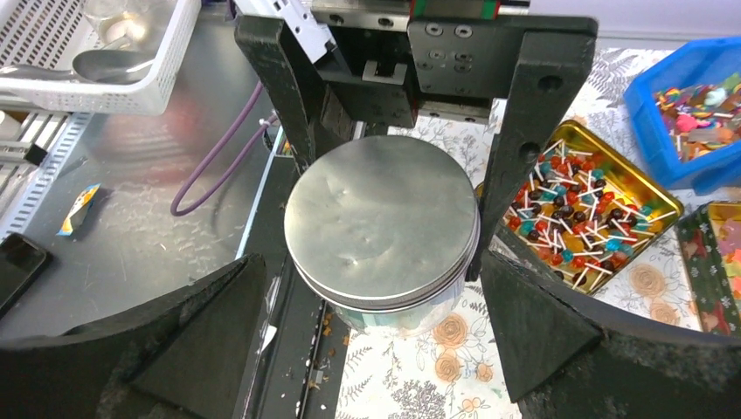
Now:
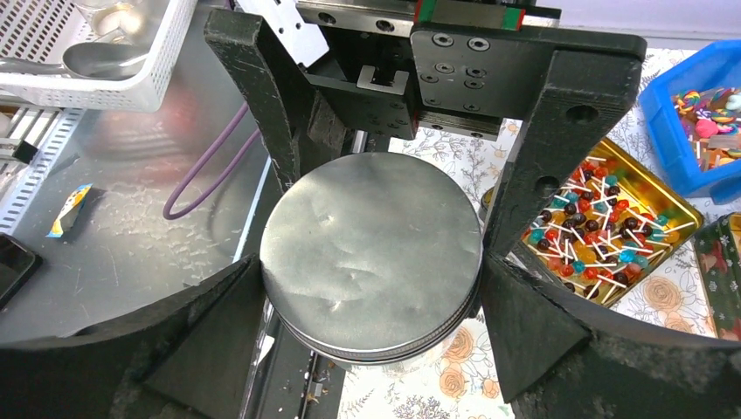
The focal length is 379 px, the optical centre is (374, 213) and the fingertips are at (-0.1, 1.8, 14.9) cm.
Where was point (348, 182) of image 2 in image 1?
[358, 161]
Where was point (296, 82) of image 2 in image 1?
[310, 77]
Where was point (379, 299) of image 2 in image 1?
[389, 256]
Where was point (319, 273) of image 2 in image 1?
[336, 237]
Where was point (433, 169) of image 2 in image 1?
[432, 148]
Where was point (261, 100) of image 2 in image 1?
[281, 92]
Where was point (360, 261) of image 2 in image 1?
[372, 226]
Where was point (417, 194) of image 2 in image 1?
[418, 168]
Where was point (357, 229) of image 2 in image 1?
[368, 199]
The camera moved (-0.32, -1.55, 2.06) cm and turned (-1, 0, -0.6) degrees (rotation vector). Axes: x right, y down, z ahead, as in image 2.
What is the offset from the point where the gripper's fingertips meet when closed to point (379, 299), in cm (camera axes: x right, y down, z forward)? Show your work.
In image 1: (389, 256)
Lens distortion: small
With the camera's turn undone = (389, 256) rotated by (1, 0, 0.6) degrees = (389, 249)
Shift in y = 249 - 299 = -50 px
Pixels from centre = 249 - 213 = 36 px
Depth = (focal length * move down - pixels from centre * move ahead) / shift = (379 * (-1.55) - 36 * 2.06) / (-50) = (-587.45 - 74.16) / (-50) = -661.61 / (-50) = 13.2 cm
Right of the camera = (x - centre x) * depth / focal length = (379 - 374) * 13.2 / 379 = 0.2 cm
Down from the camera = (y - centre y) * depth / focal length = (299 - 213) * 13.2 / 379 = 3.0 cm
Offset = (right, down, depth) - fingertips = (0.2, 3.0, 13.2) - (-0.1, 1.8, 14.9) = (0.3, 1.2, -1.7) cm
Would the fingertips close on that exact spot? yes
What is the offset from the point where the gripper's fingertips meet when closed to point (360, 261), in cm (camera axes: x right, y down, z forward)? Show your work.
In image 1: (372, 226)
Lens distortion: small
With the camera's turn undone = (372, 226) rotated by (1, 0, 0.6) degrees = (372, 219)
Shift in y = 219 - 261 = -42 px
Pixels from centre = 219 - 213 = 6 px
Depth = (focal length * move down - pixels from centre * move ahead) / shift = (379 * (-1.55) - 6 * 2.06) / (-42) = (-587.45 - 12.36) / (-42) = -599.81 / (-42) = 14.3 cm
Right of the camera = (x - centre x) * depth / focal length = (360 - 374) * 14.3 / 379 = -0.5 cm
Down from the camera = (y - centre y) * depth / focal length = (261 - 213) * 14.3 / 379 = 1.8 cm
Offset = (right, down, depth) - fingertips = (-0.5, 1.8, 14.3) - (-0.1, 1.8, 14.9) = (-0.4, 0.0, -0.6) cm
Would the fingertips close on that exact spot? yes
